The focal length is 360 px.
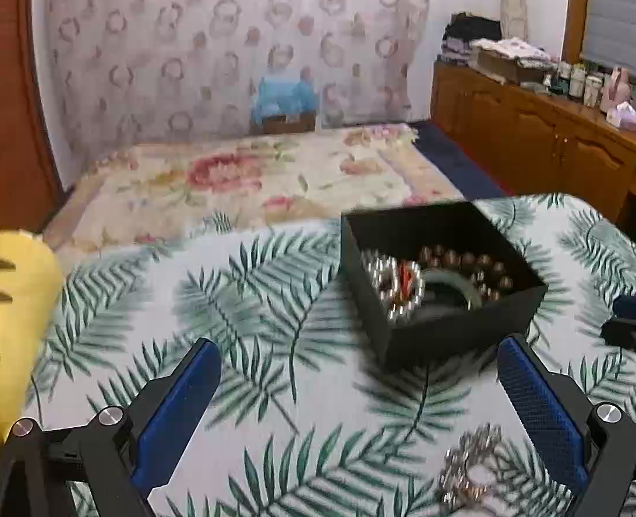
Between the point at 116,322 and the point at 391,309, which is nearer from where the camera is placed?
the point at 391,309

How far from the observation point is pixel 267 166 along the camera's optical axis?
118.5 cm

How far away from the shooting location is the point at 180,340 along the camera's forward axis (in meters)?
0.268

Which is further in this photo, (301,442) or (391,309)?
(391,309)

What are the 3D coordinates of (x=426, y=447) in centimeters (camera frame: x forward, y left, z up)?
(19.6, -6.5, -12.0)

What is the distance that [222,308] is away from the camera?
295mm

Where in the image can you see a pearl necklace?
[390,281]

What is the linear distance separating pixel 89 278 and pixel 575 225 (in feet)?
1.901

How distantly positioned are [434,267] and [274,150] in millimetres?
1110

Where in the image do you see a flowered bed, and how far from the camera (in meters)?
[256, 176], 1.129 meters

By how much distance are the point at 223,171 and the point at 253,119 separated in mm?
943

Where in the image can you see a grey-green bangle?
(442, 296)

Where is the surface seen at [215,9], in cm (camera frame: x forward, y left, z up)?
(157.2, 60.9, 134.4)

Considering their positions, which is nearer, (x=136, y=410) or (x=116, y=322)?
(x=136, y=410)

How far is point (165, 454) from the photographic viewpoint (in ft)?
0.238

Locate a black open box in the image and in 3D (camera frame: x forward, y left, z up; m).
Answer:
(454, 345), at (0.235, -0.095, -0.063)

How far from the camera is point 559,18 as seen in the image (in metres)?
1.323

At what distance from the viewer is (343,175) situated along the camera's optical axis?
1.128 meters

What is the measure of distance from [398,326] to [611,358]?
0.682 feet

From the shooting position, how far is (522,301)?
22.0 centimetres

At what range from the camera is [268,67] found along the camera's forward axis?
1861 mm
